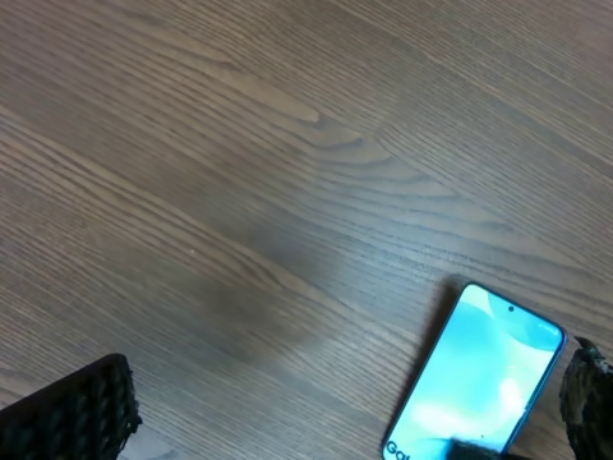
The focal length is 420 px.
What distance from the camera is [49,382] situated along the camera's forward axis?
32.4 centimetres

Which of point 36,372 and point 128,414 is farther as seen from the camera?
point 36,372

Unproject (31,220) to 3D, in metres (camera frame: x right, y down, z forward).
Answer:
(-0.209, -0.007, 0.329)

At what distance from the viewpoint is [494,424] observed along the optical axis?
322 mm

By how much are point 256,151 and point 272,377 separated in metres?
0.179

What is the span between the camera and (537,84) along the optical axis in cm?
34.4

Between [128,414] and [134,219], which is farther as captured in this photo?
[134,219]

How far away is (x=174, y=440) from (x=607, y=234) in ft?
1.295

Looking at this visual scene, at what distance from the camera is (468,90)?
1.123 ft

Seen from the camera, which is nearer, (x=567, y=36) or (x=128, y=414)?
(x=128, y=414)

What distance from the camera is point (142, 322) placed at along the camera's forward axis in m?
0.327

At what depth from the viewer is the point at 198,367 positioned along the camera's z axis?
32.6 cm

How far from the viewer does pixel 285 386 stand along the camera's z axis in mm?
327

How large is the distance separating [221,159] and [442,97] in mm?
190

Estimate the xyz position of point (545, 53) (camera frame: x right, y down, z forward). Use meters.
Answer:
(0.209, -0.155, 0.346)

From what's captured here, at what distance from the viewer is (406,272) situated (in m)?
0.334

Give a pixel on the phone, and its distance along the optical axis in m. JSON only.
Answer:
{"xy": [475, 376], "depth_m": 0.323}

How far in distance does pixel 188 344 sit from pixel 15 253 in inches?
5.77
